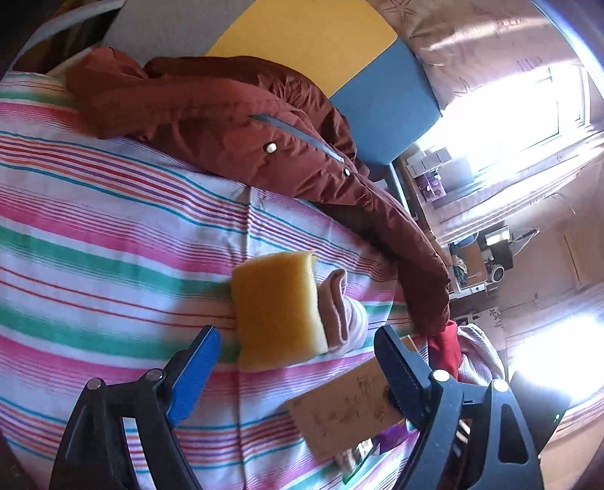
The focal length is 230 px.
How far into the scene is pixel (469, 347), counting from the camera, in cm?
41.7 centimetres

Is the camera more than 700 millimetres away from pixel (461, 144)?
yes

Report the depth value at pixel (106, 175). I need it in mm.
113 millimetres

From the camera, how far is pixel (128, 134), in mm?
124 millimetres

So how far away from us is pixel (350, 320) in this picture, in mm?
190 millimetres

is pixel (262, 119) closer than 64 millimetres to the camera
no

